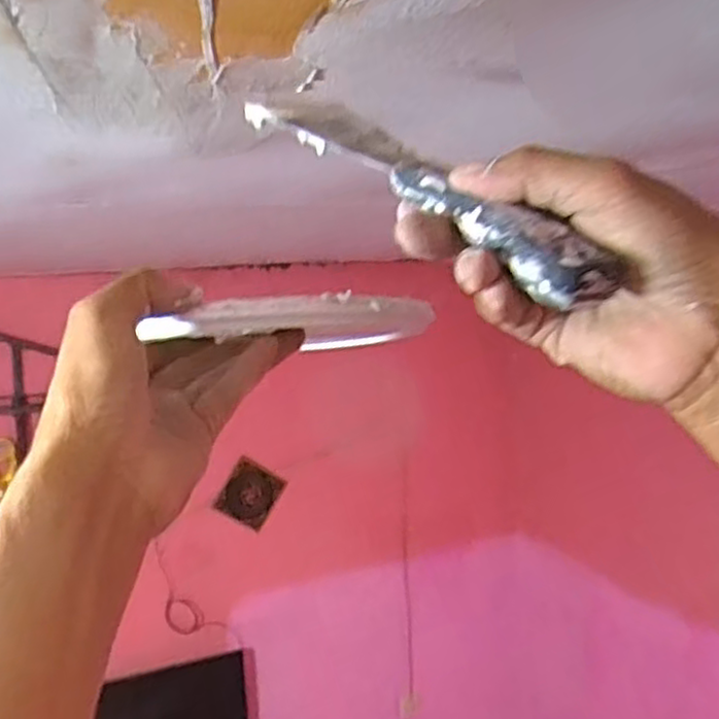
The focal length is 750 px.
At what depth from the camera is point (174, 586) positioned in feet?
8.240

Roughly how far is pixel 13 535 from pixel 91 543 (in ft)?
0.074

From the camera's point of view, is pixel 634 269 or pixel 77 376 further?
pixel 77 376

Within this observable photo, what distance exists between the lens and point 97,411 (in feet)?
0.843

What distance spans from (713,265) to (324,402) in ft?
8.139

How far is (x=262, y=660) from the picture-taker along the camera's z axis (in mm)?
2663

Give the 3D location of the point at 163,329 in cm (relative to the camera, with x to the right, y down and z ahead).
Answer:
(-8.3, -1.3, 31.9)

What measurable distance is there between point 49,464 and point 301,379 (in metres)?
2.408

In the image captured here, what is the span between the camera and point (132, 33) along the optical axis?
12.66 inches

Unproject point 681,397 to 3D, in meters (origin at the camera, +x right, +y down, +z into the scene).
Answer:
(0.103, 0.012, 0.240)

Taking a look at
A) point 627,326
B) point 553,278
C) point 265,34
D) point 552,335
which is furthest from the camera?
point 265,34

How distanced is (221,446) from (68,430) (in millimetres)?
2402

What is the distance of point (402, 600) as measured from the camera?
284.6cm

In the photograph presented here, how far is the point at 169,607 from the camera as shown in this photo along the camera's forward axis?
249.6cm

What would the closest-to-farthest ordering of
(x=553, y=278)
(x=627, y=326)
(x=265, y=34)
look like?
(x=553, y=278)
(x=627, y=326)
(x=265, y=34)

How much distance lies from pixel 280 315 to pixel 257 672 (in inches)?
103.18

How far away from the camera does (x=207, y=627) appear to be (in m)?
2.537

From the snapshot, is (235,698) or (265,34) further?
(235,698)

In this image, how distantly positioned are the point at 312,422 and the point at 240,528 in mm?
449

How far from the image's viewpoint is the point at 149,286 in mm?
302

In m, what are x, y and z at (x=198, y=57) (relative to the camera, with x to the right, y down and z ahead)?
(-0.076, -0.143, 0.356)

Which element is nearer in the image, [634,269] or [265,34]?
[634,269]

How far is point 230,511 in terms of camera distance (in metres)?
2.633
